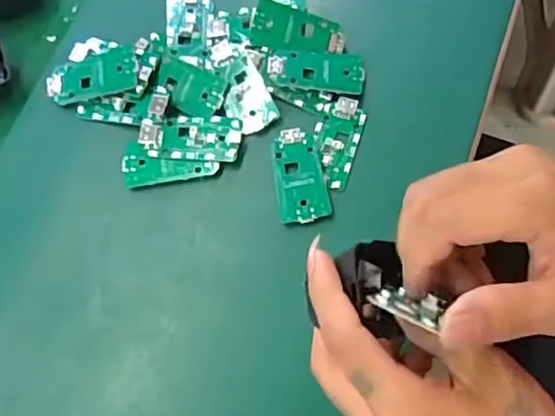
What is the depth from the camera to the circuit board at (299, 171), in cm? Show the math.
Edge pixels: (287, 128), (309, 224)
Real size across the view ≈ 6.3 cm
Apparent size = √((309 − 287)² + (224 − 128)²) = 98 px
Focal length ≈ 620 px
Distance = focal length × real size / apparent size = 620 × 6.3 / 98 = 39.9 cm
